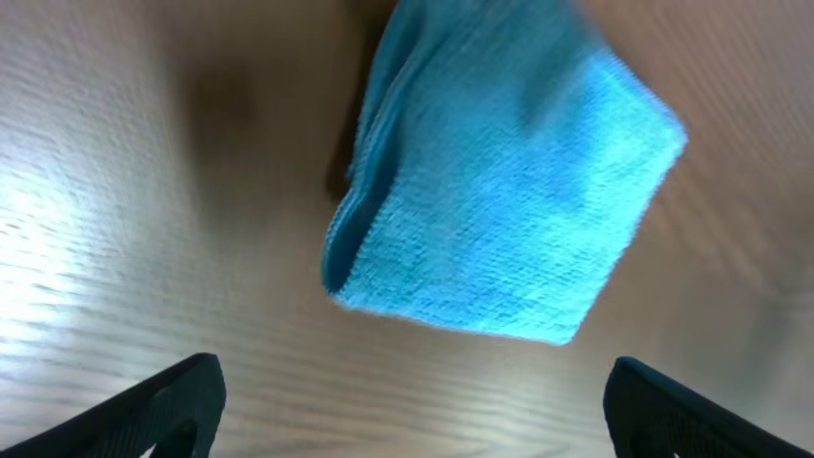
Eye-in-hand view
(1) Is 4.5 centimeters more than the distance from the fingertips to the cloth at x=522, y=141? Write 1 for yes and 0 for no.
Solution: 0
